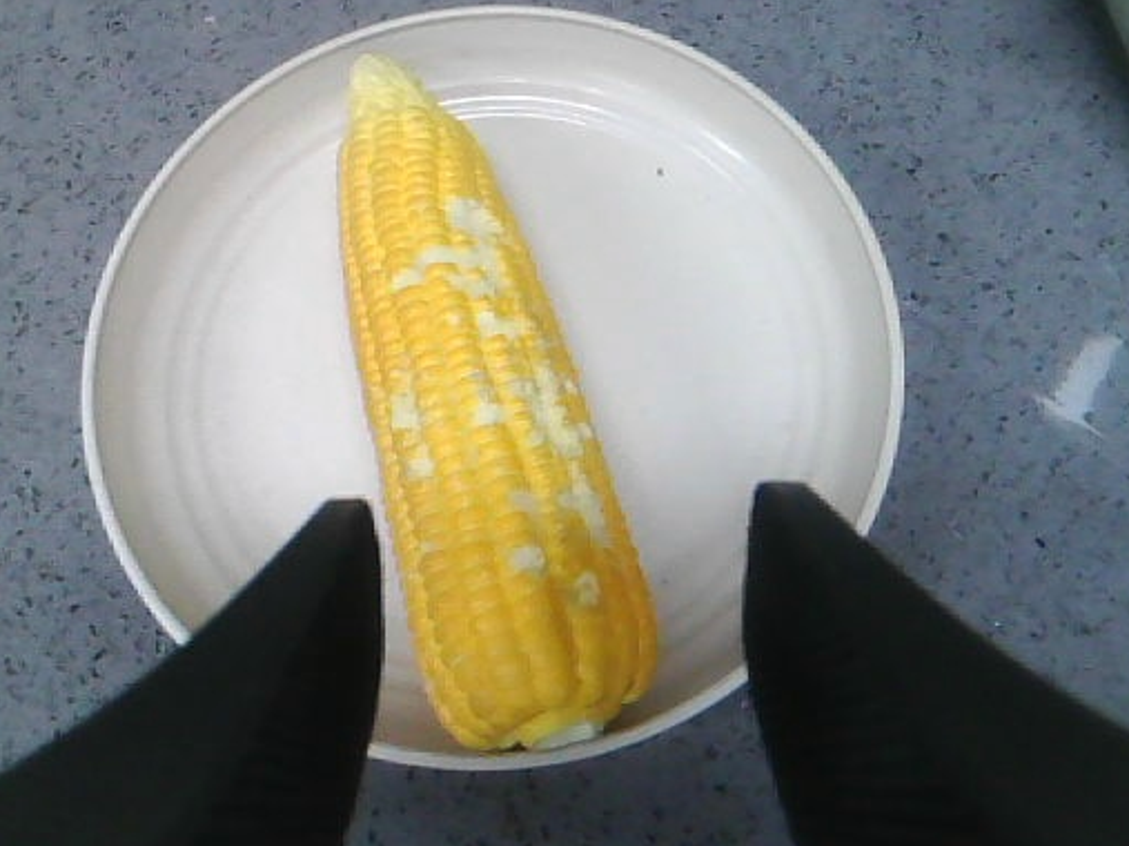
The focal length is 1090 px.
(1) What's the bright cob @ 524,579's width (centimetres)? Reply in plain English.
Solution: Measured across, the bright cob @ 524,579 comes to 4.4 centimetres.
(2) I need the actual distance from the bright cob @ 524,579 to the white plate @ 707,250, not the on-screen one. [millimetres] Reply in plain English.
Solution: Straight-line distance, the bright cob @ 524,579 to the white plate @ 707,250: 115 millimetres.
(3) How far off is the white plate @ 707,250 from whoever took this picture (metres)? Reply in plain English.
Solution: Seen from the camera, the white plate @ 707,250 lies at a depth of 0.287 metres.
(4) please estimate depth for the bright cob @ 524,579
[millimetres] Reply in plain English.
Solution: Seen from the camera, the bright cob @ 524,579 lies at a depth of 204 millimetres.
